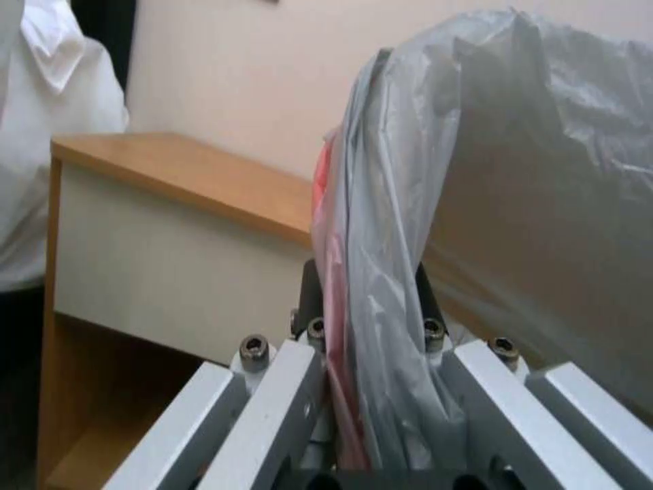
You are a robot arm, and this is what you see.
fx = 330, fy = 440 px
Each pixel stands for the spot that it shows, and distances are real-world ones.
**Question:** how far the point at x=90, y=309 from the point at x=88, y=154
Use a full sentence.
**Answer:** The vector from the point at x=90, y=309 to the point at x=88, y=154 has a length of 15 cm.

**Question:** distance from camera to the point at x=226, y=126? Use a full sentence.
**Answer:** In camera coordinates, the point at x=226, y=126 has a depth of 69 cm.

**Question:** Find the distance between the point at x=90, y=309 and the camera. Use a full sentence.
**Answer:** Relative to the camera, the point at x=90, y=309 sits at a depth of 41 cm.

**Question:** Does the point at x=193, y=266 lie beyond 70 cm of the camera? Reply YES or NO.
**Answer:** NO

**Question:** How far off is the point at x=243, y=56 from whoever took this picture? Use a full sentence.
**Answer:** The camera is separated from the point at x=243, y=56 by 66 cm.

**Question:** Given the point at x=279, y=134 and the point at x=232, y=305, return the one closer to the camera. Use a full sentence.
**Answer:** In the comparison between the point at x=279, y=134 and the point at x=232, y=305, the closer to the camera is the point at x=232, y=305.

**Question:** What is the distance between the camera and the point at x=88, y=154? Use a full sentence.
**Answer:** Looking through the camera, the point at x=88, y=154 is about 35 cm away.

